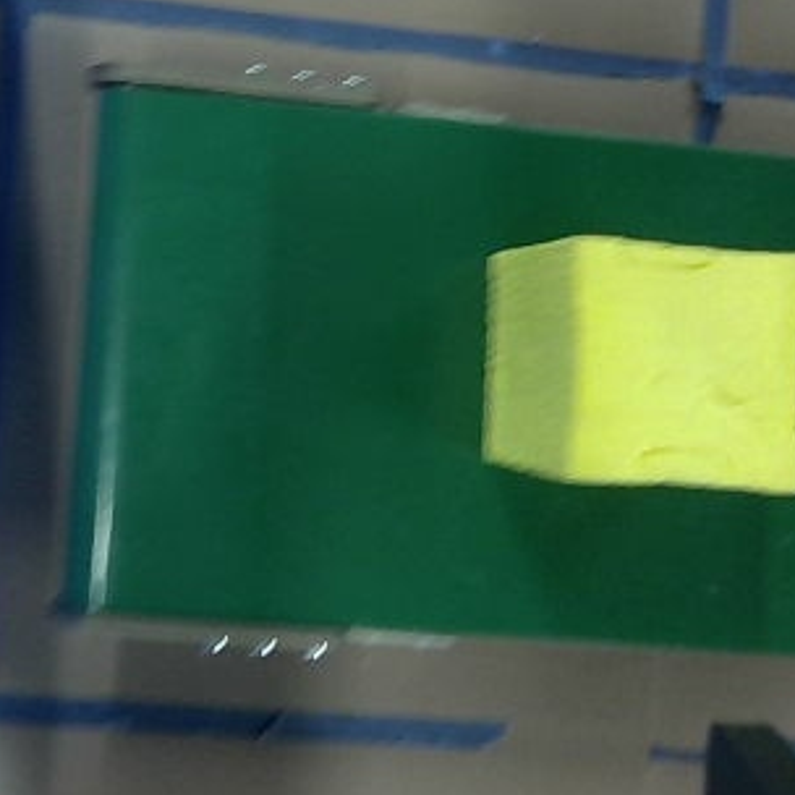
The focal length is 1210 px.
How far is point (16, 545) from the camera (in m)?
0.391
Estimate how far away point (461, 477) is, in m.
0.334
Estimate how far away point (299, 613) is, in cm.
32.8
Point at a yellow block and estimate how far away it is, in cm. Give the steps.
Location: (647, 362)
Edges: (642, 483), (655, 243)
Apparent size = √((655 - 642)² + (483 - 243)²) = 240 px
Real size ≈ 5.8 cm
Distance from the camera = focal length · real size / apparent size = 1210 · 5.8 / 240 = 29.2 cm
